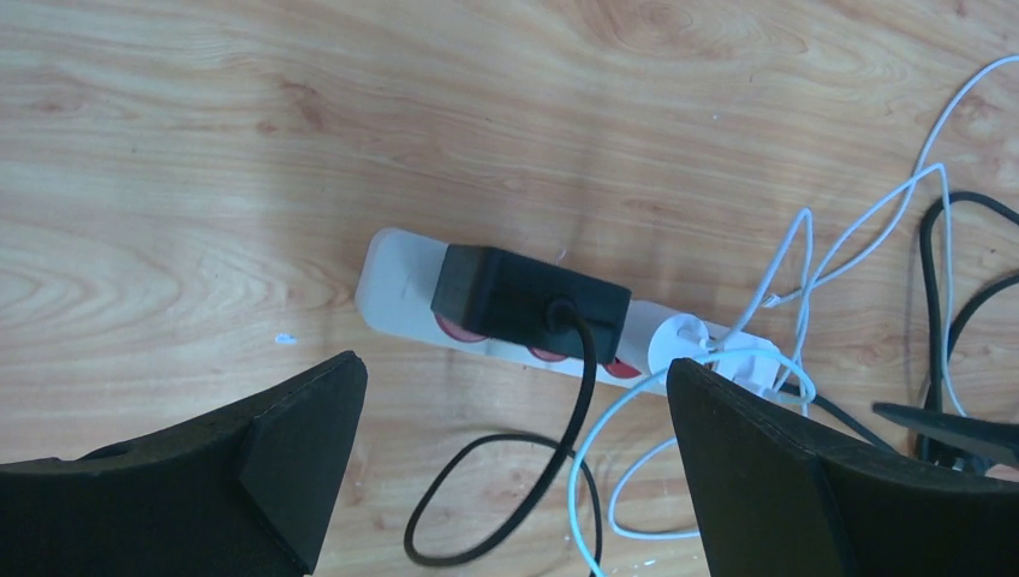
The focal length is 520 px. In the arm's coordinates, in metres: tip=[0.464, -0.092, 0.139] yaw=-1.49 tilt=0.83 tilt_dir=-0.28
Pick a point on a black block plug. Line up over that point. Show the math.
Black block plug: pixel (529, 301)
Going straight down, the gripper lands at: (485, 338)
Error right in the picture ≈ 0.015 m
Error up in the picture ≈ 0.013 m
Picture right, in the arm's axes = (cos(yaw), sin(yaw)) = (cos(-1.49), sin(-1.49)) = (0.081, -0.997)
Picture up, in the arm's axes = (-sin(yaw), cos(yaw)) = (0.997, 0.081)
Move = error right × picture right + error up × picture up = 0.015 × (0.081, -0.997) + 0.013 × (0.997, 0.081) = (0.014, -0.014) m
New position = tip + move = (0.464, -0.092) + (0.014, -0.014) = (0.478, -0.106) m
Distance to move = √(0.014² + (-0.014)²) = 0.01980 m
Lined up before the move (within 0.02 m)? 0.01980 < 0.02, so yes
